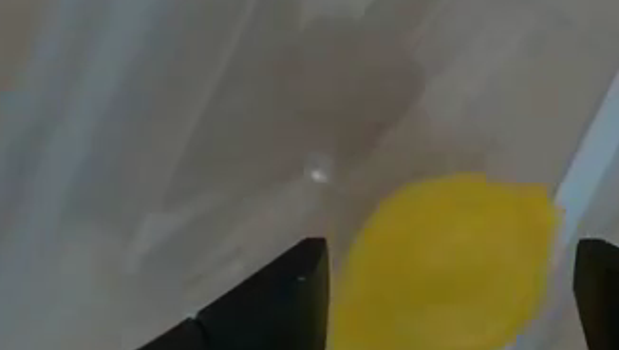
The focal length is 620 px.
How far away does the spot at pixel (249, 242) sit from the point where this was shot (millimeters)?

approximately 164 mm

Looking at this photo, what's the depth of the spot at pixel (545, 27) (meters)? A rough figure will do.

approximately 0.16 m

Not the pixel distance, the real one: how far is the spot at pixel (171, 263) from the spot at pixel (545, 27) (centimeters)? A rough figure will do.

approximately 12 cm

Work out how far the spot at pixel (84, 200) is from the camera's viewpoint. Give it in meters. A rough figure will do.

approximately 0.16 m

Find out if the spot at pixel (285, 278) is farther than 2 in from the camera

yes

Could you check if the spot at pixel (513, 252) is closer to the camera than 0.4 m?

yes

